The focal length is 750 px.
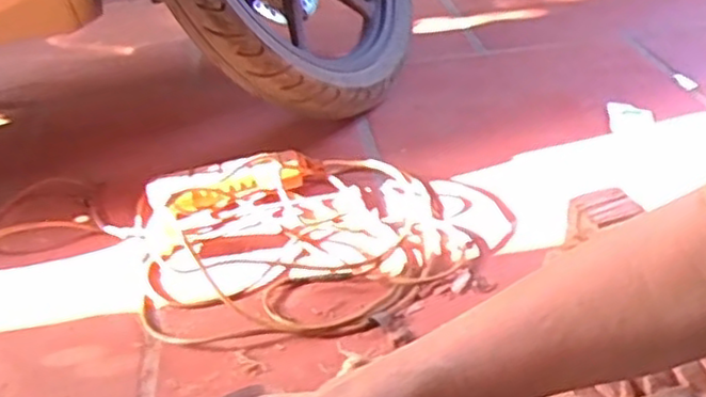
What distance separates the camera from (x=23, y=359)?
2.519 ft

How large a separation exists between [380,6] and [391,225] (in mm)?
470

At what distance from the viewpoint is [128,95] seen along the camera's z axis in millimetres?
1322

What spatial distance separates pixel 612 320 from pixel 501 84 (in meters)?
0.93

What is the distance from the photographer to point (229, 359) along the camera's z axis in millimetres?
743

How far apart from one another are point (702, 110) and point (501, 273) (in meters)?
0.53

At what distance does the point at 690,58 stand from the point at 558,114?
1.073 ft

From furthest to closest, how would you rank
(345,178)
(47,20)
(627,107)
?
1. (627,107)
2. (345,178)
3. (47,20)

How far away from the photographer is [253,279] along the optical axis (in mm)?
829

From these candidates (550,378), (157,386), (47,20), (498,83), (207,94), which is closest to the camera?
(550,378)

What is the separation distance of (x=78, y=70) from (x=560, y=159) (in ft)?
2.73

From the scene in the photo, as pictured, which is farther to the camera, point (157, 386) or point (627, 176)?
point (627, 176)

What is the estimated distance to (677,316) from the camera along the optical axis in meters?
0.34

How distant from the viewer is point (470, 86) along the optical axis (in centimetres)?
122.6

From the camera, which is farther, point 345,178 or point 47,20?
point 345,178

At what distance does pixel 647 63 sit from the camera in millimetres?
1279

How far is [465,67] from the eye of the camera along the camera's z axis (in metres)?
1.29

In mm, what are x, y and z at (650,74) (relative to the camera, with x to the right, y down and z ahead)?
(491, -205, 1246)

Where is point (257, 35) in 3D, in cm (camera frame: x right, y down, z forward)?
(-12.0, -20.5, 94.9)

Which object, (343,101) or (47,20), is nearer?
(47,20)

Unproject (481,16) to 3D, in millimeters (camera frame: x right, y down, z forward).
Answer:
(251, -356, 1474)

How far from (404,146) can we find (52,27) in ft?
1.56

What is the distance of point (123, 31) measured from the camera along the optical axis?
4.816ft
